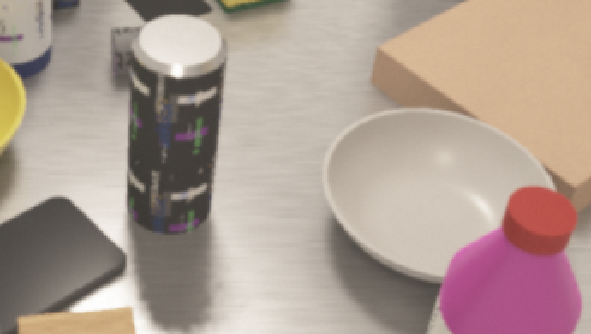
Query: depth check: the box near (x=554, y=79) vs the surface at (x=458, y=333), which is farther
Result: box near (x=554, y=79)
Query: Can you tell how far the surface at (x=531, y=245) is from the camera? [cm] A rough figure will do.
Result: 51
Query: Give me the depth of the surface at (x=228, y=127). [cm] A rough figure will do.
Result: 79
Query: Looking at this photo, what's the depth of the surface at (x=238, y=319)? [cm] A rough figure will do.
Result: 67
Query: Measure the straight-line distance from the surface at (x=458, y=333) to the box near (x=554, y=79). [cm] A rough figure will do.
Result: 32
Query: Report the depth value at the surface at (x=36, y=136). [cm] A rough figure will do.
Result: 76
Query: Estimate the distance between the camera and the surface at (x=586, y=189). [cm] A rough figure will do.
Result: 76
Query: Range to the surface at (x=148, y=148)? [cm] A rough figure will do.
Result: 66
